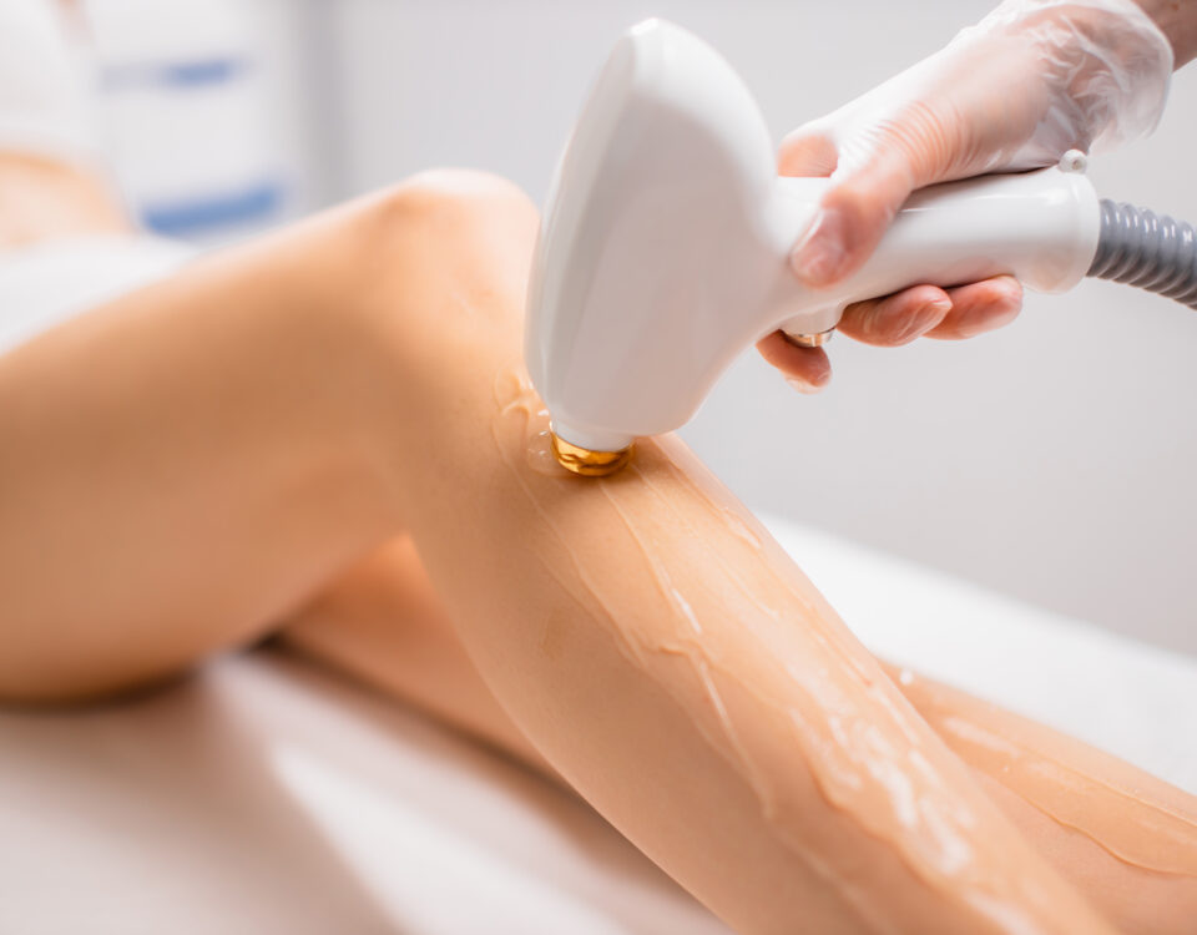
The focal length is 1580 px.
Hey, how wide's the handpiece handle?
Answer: 3.6 cm, roughly.
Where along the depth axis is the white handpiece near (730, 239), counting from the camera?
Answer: Somewhere near 52.4 cm.
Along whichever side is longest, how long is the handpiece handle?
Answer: Maybe 11.8 cm.
